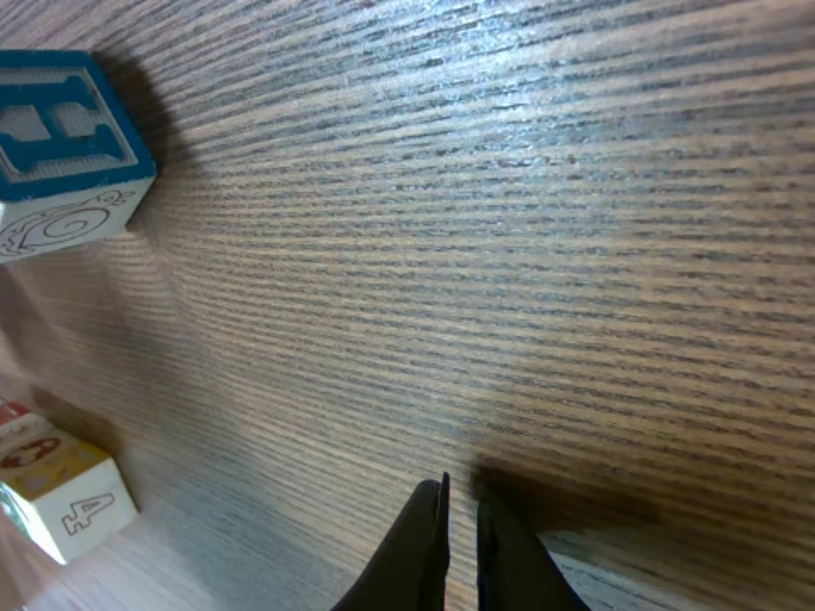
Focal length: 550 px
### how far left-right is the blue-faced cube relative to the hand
0.079m left

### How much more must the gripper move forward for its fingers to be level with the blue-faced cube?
about 0.030m

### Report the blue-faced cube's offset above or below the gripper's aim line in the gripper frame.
0.051m up

